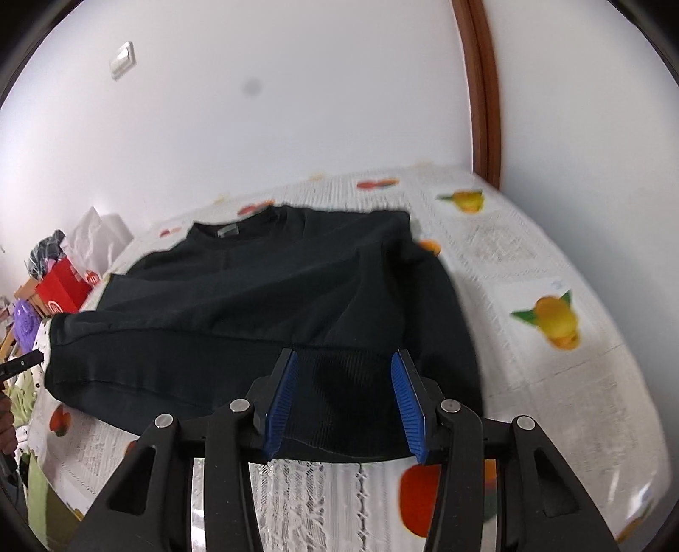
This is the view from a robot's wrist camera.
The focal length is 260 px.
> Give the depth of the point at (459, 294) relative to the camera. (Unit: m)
The point at (459, 294) sits about 0.235 m away.
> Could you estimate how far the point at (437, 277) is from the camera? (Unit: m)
That's 0.197 m.
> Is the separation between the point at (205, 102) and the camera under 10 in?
No.
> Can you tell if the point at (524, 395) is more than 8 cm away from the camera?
Yes.
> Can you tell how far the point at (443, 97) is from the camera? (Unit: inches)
18.0 in.
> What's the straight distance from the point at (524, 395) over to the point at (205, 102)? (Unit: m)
0.711 m
